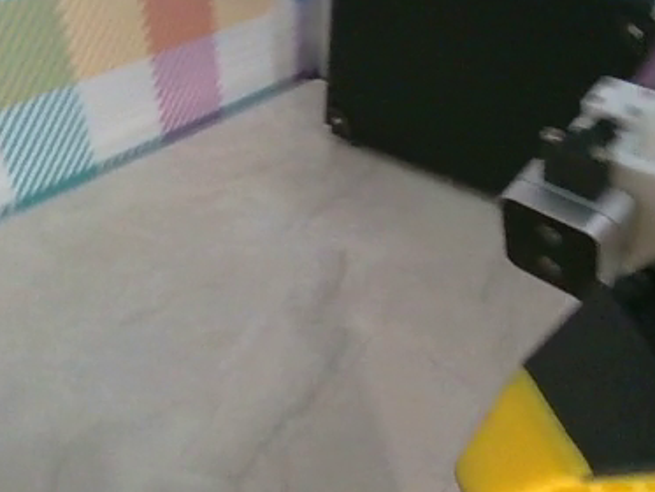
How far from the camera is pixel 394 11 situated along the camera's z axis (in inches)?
24.42

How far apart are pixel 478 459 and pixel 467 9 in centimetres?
47.0

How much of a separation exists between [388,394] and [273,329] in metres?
0.104

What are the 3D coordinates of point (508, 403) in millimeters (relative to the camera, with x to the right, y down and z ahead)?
(50, 43, 186)

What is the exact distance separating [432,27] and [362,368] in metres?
0.304

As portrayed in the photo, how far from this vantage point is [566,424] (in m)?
0.176

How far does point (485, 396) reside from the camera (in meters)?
0.477

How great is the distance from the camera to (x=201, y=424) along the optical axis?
44.8 cm

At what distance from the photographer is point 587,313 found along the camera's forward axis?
19.1 centimetres

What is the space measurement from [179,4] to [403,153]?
27.2cm

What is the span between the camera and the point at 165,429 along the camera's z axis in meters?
0.443

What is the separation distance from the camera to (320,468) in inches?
16.70

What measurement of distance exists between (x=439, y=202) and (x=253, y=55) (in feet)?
1.026

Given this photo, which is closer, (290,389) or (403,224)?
(290,389)

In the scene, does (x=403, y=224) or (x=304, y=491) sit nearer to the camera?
(x=304, y=491)

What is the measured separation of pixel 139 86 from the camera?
0.719m

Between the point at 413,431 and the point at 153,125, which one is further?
the point at 153,125

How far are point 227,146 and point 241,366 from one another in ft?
1.019

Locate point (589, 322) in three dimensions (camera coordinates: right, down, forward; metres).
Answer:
(0.073, 0.021, 0.189)

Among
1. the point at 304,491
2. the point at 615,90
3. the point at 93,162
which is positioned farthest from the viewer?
the point at 93,162

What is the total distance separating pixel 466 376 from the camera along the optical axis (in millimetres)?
491

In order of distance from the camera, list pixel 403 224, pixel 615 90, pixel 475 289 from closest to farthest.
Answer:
pixel 615 90 < pixel 475 289 < pixel 403 224

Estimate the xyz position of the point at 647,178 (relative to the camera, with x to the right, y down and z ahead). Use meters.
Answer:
(0.101, -0.021, 0.219)
